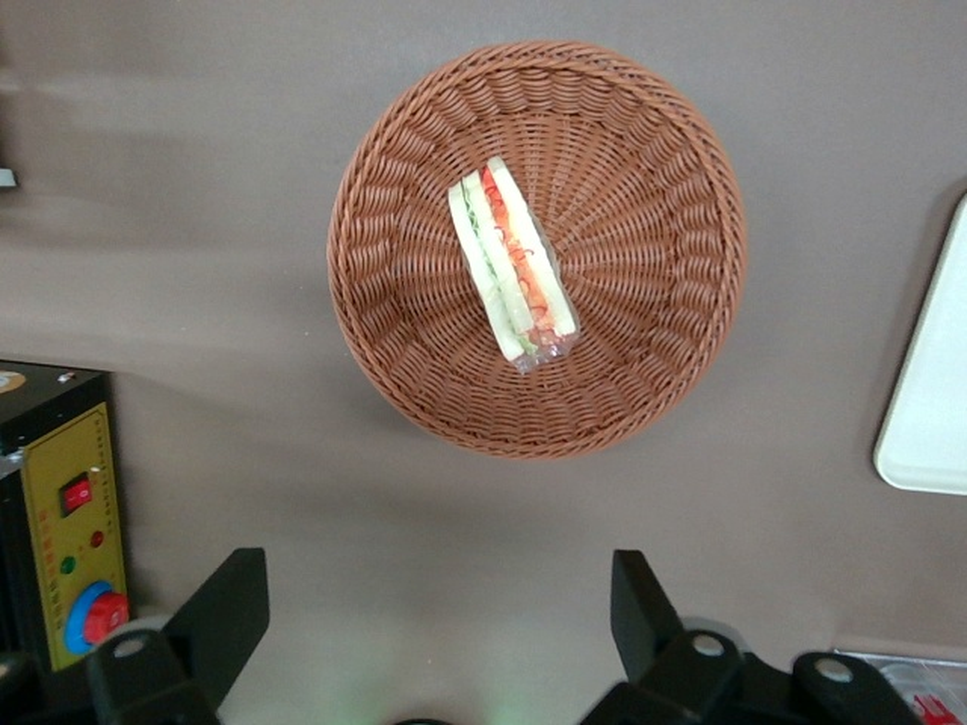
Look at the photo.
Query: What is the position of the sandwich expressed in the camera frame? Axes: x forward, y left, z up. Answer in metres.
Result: (0.369, -0.017, 0.066)
